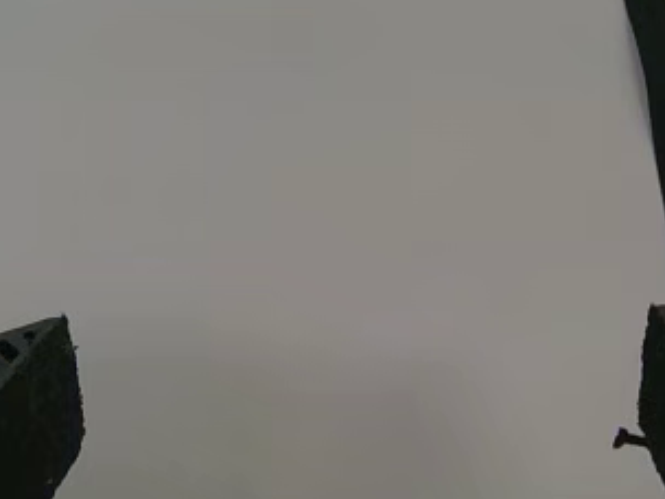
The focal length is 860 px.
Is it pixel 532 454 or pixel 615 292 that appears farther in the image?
pixel 615 292

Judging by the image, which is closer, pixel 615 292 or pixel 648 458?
pixel 648 458

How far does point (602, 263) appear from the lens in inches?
13.57

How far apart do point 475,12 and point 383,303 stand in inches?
8.07

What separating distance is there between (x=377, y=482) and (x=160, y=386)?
0.293ft

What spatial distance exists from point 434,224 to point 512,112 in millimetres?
83

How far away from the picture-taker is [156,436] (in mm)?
305

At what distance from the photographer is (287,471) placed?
11.48 inches

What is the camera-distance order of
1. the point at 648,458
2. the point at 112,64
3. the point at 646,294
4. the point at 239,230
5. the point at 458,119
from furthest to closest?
the point at 112,64 → the point at 458,119 → the point at 239,230 → the point at 646,294 → the point at 648,458

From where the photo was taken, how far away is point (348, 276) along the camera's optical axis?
349 mm

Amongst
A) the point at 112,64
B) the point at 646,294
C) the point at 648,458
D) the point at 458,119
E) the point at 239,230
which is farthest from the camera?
the point at 112,64

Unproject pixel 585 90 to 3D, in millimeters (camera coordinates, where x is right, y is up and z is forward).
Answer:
(124, 77, 420)

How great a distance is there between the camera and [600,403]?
300mm

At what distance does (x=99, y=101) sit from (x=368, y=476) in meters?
0.244

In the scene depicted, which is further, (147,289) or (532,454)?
(147,289)

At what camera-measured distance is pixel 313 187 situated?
38.7cm

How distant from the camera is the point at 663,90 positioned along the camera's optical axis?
16.37 inches

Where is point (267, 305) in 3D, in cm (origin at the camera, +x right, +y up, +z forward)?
(-2.5, -2.2, 34.2)

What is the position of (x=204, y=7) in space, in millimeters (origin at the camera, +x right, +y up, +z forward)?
(-68, 129, 489)

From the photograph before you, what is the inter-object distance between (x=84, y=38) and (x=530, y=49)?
0.232 meters

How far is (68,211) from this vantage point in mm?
386

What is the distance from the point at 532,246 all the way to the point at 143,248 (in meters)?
0.162

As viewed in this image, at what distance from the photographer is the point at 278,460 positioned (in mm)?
295
